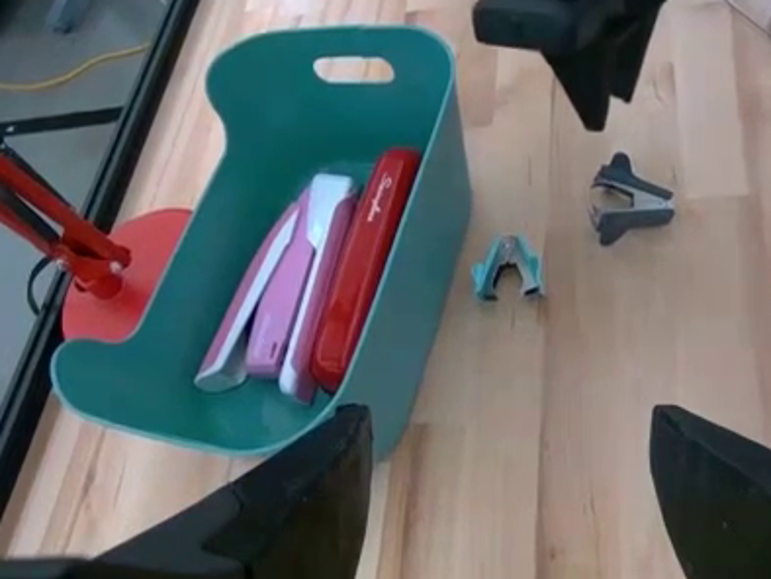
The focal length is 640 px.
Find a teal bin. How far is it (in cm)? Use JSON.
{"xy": [308, 126], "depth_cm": 47.2}
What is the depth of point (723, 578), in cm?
8.3
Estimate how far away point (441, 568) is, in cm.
35.9
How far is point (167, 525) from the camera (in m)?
0.07
